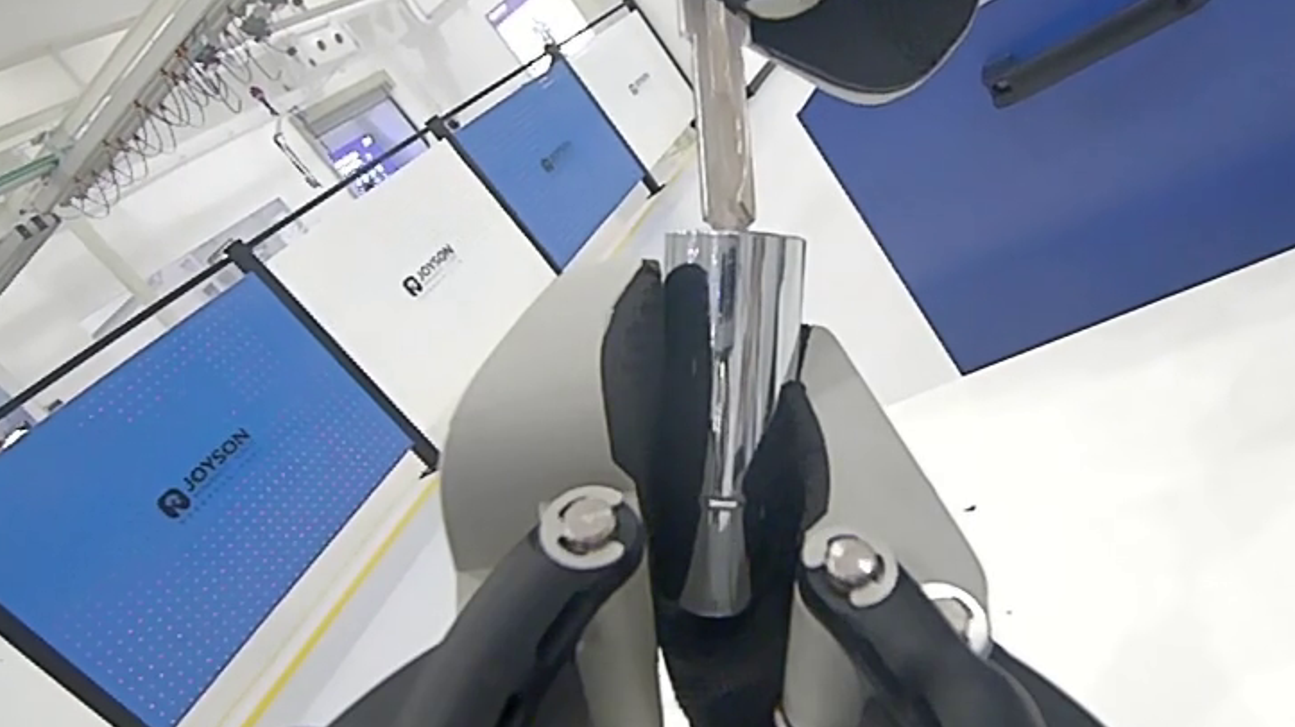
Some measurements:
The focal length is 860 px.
how far the panels seen at (72,495) from the lock seen at (738,385)
1: 126in 2: 193in
Answer:
1
Is the width of the panels above 20in?
1: No 2: Yes
Answer:
2
Report the longest visible dimension of the panels.
1: 25in 2: 52in
Answer:
2
Which would the camera see as farther away: the panels or the key?
1: the panels 2: the key
Answer:
1
Distance of the lock from the lens?
1: 5in 2: 11in 3: 7in
Answer:
1
